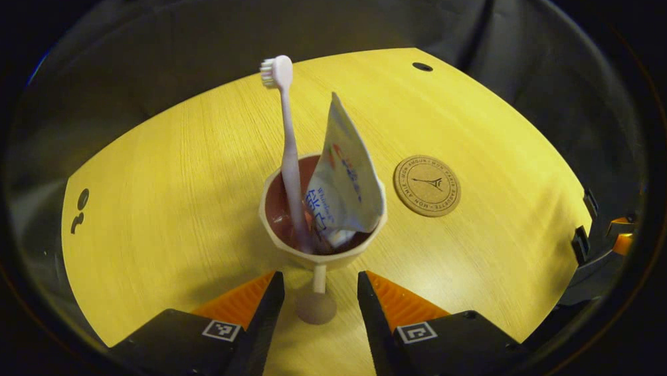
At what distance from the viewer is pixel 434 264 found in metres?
0.200

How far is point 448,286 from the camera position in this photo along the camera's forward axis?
18.7 cm

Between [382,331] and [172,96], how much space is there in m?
0.483

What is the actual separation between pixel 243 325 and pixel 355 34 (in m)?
0.562

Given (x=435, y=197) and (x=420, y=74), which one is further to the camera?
(x=420, y=74)

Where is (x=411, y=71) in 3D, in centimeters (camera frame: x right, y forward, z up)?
(18.6, 40.2, 30.4)

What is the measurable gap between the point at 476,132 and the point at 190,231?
0.471 m

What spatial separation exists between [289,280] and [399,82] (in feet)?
1.412

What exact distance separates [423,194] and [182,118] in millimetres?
422

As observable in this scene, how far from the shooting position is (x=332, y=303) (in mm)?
173

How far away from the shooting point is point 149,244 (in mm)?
188

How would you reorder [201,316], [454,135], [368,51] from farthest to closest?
[368,51]
[454,135]
[201,316]

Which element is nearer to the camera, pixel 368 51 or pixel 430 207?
pixel 430 207

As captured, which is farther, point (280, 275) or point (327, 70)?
point (327, 70)

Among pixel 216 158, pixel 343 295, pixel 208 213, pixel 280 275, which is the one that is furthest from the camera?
pixel 216 158

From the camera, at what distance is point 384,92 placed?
13.67 inches

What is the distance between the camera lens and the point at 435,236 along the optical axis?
21.7 centimetres

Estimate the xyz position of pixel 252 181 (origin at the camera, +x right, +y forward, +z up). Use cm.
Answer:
(-9.8, 24.4, 0.9)

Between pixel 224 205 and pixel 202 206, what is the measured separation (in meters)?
0.031

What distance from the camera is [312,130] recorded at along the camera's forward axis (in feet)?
0.950

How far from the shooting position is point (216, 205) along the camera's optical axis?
8.85 inches

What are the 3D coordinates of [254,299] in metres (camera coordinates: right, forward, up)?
(-0.044, 0.099, -0.072)

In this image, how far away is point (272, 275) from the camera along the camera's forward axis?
132 millimetres
